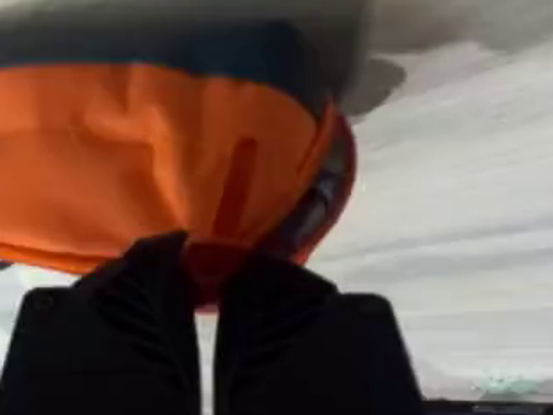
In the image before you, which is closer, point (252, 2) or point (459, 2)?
point (459, 2)

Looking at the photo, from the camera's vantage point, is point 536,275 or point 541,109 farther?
point 536,275

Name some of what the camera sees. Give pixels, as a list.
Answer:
- oblong orange fabric pouch [124, 148]

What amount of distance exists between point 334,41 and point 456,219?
10.8 centimetres

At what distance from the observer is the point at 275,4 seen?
24.5 centimetres

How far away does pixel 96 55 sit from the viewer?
25.0 cm

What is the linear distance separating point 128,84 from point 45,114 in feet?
0.13

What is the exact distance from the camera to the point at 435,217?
0.31 meters

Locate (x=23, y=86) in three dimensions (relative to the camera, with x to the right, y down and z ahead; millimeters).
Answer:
(-103, -50, 256)

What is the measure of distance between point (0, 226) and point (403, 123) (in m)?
0.17

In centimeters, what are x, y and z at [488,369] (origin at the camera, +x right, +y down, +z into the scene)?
(12.5, 9.7, 40.4)

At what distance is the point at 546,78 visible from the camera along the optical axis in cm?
23.9

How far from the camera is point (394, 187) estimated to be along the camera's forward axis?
0.30 meters

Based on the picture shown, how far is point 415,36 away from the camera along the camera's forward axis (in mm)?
239

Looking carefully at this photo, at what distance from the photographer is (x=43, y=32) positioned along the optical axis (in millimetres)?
290

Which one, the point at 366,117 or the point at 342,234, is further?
the point at 342,234

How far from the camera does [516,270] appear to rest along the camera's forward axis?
32.5 cm

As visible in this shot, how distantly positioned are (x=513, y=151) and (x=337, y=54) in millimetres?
80
